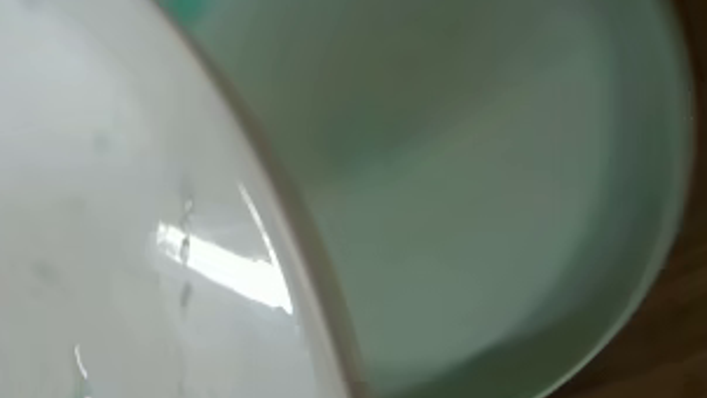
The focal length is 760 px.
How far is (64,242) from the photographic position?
115 mm

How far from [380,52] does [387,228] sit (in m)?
0.055

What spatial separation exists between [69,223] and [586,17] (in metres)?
0.166

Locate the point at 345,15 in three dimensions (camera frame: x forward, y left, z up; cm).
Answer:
(23.7, 0.2, 5.7)

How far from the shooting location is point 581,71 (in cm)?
22.4

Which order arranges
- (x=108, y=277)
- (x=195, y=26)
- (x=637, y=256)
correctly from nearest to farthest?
(x=108, y=277) < (x=637, y=256) < (x=195, y=26)

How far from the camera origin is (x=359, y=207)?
24.1cm

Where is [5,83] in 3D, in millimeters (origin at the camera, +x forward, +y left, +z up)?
(113, 51, 17)

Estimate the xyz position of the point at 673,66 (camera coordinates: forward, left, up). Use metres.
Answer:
(0.218, -0.093, 0.039)

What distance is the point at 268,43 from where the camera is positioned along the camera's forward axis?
0.244m

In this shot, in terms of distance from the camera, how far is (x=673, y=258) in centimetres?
22.4

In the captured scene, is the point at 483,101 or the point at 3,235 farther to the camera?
the point at 483,101

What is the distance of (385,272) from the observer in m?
0.241

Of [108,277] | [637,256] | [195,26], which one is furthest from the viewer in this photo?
[195,26]

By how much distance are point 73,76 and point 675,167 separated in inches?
6.84

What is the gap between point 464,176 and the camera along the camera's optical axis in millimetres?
234

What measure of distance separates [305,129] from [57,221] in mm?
134

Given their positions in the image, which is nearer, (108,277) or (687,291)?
(108,277)

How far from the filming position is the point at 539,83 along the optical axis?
8.95 inches

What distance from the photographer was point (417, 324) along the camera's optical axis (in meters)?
0.241

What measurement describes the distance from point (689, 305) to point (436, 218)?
3.15 inches

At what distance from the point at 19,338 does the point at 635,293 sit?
6.68 inches

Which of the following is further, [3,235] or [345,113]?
[345,113]
